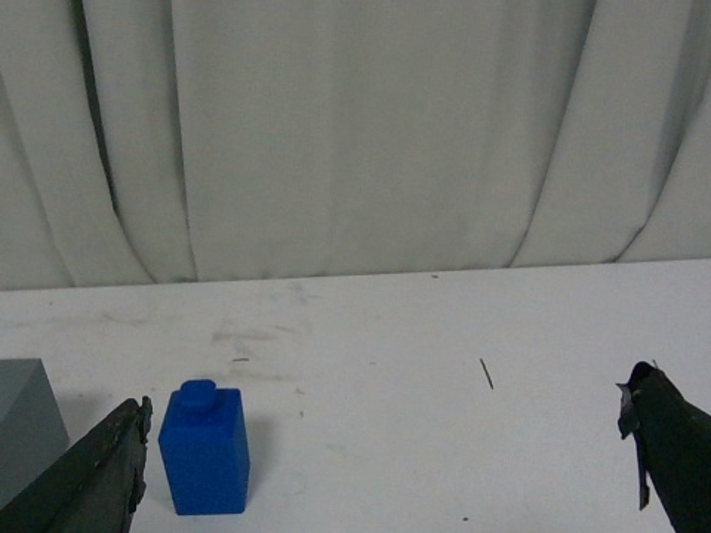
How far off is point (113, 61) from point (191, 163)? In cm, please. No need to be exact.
roughly 10cm

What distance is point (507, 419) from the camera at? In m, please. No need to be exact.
0.46m.

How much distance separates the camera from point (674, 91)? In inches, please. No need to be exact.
Looks like 21in.

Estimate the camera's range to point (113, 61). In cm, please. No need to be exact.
45cm, roughly.

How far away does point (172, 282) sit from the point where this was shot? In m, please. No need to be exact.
Point (172, 282) sits about 0.62m away.

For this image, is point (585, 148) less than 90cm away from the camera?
yes

